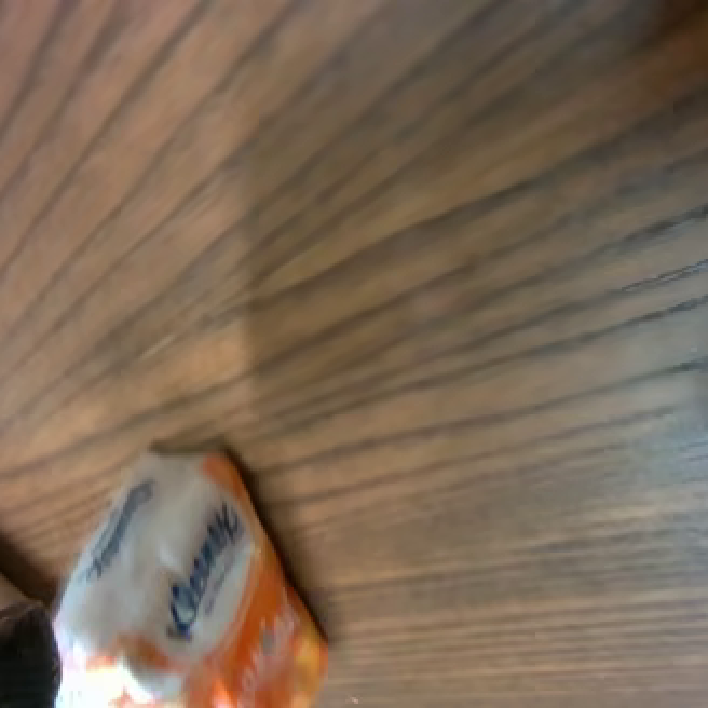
Please report the distance between the lens and the small orange packet. [cm] Roughly is fine. Format: JSON
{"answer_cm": 13}
In this picture, the small orange packet is left of the gripper or right? Format: JSON
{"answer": "left"}
